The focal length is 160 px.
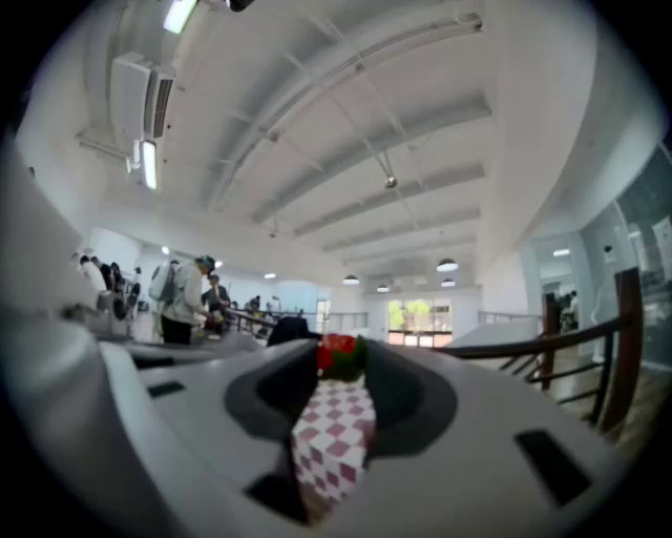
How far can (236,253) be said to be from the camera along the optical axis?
430.4 centimetres

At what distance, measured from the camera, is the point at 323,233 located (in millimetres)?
5525

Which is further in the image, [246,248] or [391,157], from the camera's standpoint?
[246,248]

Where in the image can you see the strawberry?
(336, 355)

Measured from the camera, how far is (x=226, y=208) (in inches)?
151.95

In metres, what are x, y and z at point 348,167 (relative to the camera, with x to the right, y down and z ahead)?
(0.141, -1.704, 2.468)

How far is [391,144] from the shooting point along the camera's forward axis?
198.5cm

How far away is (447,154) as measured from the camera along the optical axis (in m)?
2.178

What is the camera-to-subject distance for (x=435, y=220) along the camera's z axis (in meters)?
4.079

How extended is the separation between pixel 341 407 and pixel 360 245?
17.659 feet

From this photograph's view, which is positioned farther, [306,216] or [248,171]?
[306,216]

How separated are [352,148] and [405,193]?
1.609 m

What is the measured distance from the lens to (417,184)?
3.064m

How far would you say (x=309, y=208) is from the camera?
13.745 ft

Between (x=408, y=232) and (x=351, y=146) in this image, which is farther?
(x=408, y=232)

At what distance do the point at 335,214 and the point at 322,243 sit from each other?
6.819ft

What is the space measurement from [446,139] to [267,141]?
283.0 centimetres

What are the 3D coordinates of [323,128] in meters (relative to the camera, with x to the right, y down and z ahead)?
(-0.243, -2.097, 1.956)
